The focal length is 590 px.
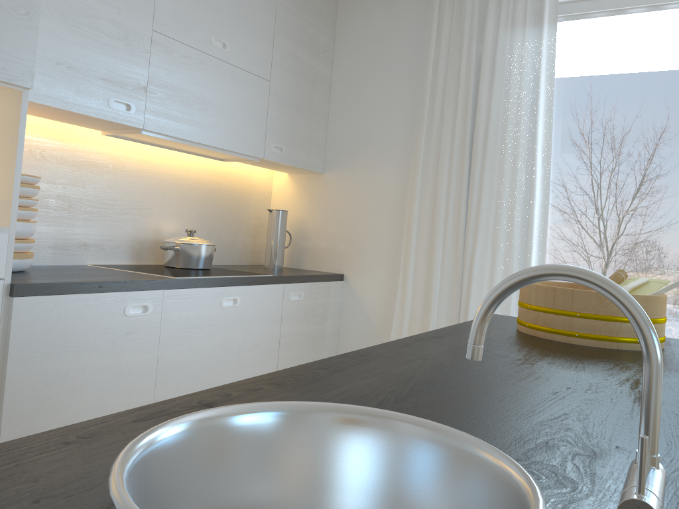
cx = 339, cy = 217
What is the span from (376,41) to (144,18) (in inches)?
59.8

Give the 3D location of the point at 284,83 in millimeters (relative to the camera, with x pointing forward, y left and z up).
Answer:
(3237, 302, 741)

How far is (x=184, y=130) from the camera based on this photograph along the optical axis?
103 inches

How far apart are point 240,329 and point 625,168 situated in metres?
2.00

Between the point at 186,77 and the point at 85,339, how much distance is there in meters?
1.22

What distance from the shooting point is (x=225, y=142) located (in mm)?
2854

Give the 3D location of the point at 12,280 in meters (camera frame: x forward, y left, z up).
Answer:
(1.87, 1.04, -0.20)

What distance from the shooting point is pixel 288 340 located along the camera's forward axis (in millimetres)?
3045

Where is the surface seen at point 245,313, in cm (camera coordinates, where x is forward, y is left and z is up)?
(273, 44, -45)

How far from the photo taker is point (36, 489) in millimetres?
474

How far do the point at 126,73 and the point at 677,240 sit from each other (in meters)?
2.54

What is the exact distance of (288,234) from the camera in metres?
3.63

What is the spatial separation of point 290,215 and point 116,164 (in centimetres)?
123

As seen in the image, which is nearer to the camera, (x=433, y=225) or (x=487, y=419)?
(x=487, y=419)

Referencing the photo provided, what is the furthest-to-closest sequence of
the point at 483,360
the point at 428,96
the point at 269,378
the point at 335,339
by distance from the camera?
the point at 335,339 > the point at 428,96 > the point at 483,360 > the point at 269,378

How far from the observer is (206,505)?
67 cm

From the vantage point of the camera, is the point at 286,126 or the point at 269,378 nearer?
the point at 269,378

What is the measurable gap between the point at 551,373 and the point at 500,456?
516 millimetres

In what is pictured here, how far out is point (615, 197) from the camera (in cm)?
287

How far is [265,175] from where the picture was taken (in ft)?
12.3

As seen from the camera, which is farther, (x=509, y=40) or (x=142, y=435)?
(x=509, y=40)

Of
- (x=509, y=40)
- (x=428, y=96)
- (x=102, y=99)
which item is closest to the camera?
(x=102, y=99)

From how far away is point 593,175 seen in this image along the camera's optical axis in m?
2.92
